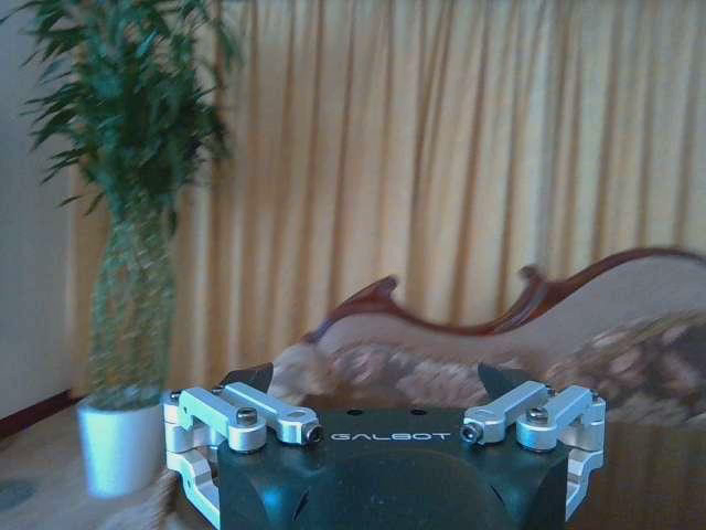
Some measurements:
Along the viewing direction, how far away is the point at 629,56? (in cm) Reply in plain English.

The camera sees the point at 629,56 at a depth of 217.9 centimeters.

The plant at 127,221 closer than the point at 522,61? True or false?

True

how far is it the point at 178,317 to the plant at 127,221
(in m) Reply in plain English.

The real-world distance between the point at 178,317 and the plant at 127,221 is approximately 0.834 meters.

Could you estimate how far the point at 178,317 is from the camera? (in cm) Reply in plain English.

Seen from the camera, the point at 178,317 lies at a depth of 237.7 centimeters.

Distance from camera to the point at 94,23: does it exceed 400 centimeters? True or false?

False

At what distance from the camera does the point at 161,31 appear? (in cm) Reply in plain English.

The distance from the camera to the point at 161,31 is 174.4 centimeters.

